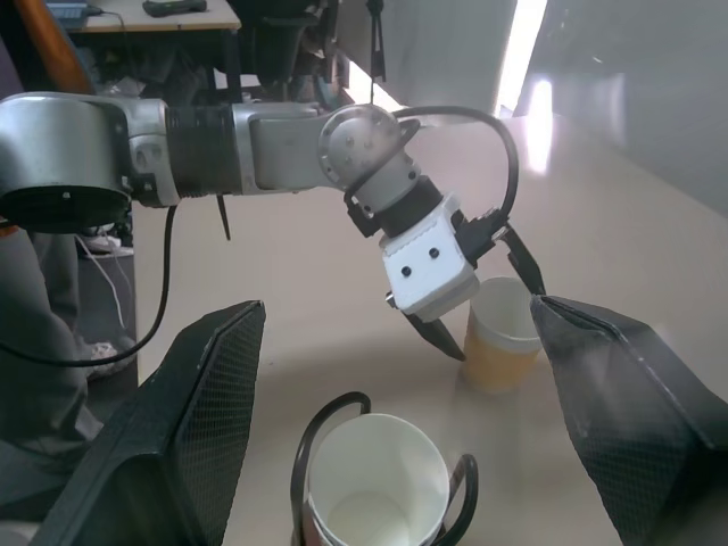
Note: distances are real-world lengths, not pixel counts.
the point at (640, 303)–the point at (431, 245) distance:
35 cm
more distant: the point at (39, 448) or the point at (640, 303):
the point at (39, 448)
foreground pick, the point at (503, 302) vs the point at (431, 245):
the point at (431, 245)
